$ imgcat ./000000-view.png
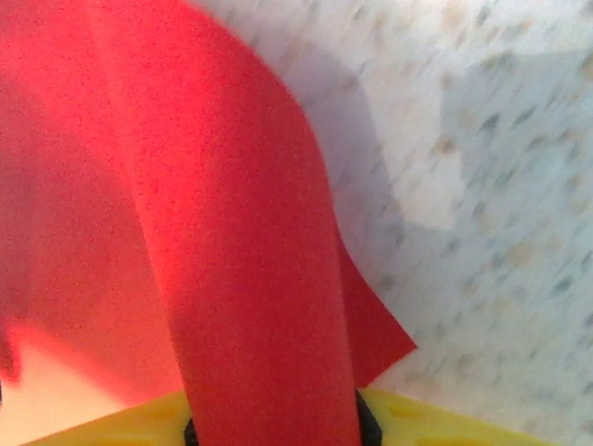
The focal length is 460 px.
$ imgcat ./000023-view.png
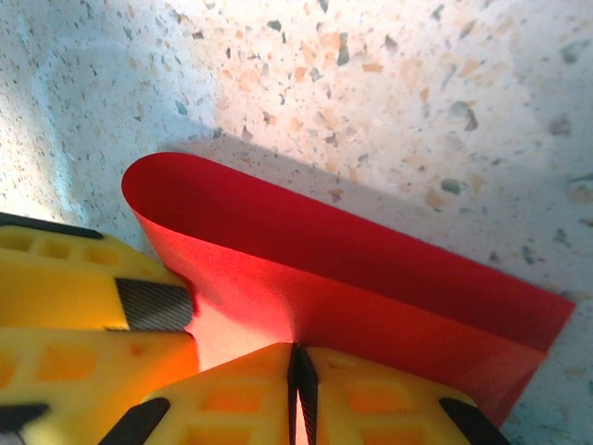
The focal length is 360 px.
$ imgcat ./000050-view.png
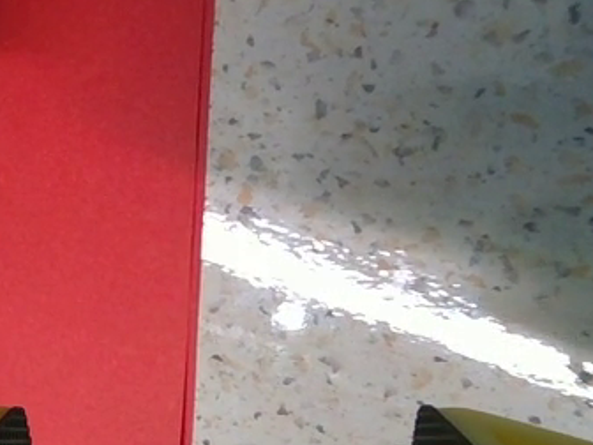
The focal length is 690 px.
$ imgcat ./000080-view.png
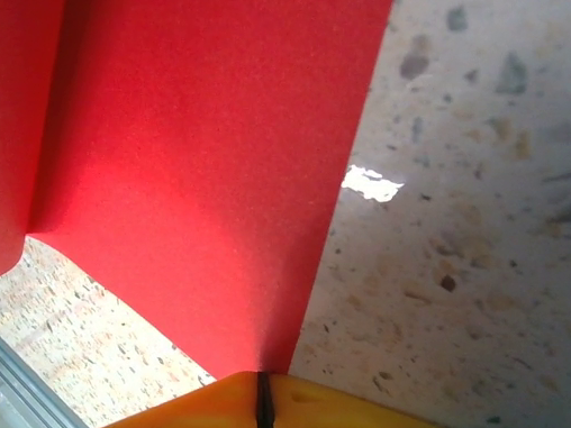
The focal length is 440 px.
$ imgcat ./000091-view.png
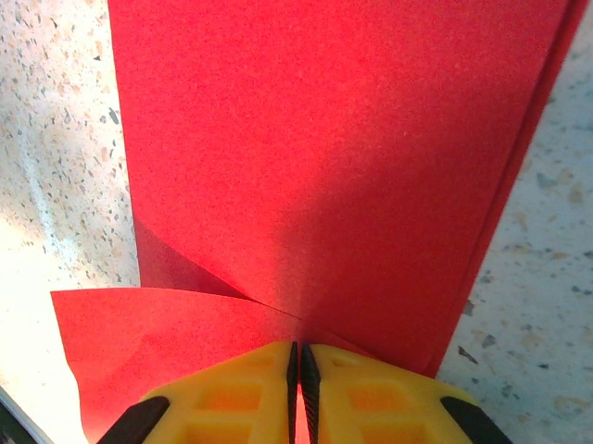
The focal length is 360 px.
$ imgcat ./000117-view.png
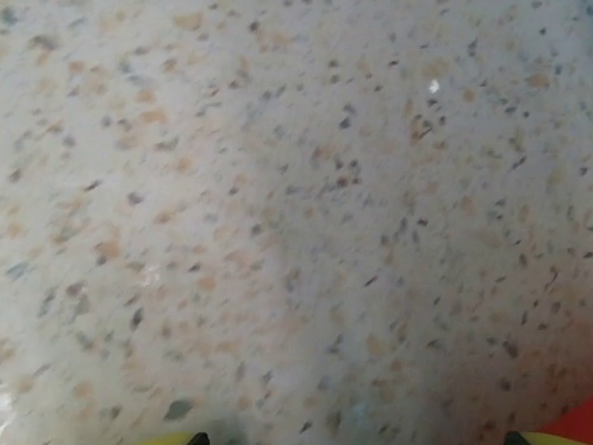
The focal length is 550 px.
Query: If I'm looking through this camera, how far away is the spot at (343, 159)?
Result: Roughly 4.6 inches
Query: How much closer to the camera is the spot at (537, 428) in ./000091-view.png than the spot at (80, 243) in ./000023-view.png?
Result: 1.8 inches
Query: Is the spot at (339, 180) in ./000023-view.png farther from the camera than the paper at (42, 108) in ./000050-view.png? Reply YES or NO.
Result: NO
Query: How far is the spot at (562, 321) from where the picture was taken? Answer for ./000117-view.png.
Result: Roughly 4.8 inches
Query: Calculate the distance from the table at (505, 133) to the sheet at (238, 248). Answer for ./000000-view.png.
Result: Roughly 2.1 inches
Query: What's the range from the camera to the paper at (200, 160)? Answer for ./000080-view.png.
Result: Roughly 3.0 inches
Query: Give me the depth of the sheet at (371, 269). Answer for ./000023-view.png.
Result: Roughly 2.7 inches
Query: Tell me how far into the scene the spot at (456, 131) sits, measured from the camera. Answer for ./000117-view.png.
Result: Roughly 4.9 inches
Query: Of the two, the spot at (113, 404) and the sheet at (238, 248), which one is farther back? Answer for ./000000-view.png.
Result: The spot at (113, 404)
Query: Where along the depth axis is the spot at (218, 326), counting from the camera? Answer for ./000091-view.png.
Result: Roughly 4.1 inches
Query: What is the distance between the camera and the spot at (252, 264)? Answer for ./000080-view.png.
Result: Roughly 3.1 inches
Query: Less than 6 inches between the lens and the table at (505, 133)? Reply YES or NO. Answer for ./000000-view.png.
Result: YES
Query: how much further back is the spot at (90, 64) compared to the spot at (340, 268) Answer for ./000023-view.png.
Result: Roughly 1.2 inches
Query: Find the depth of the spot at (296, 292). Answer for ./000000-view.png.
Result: Roughly 2.9 inches
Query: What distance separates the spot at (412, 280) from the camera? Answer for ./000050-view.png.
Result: Roughly 4.7 inches
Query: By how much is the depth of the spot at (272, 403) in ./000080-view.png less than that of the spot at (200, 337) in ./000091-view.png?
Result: 1.4 inches
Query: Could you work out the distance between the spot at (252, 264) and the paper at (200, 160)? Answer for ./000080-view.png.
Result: Roughly 0.8 inches
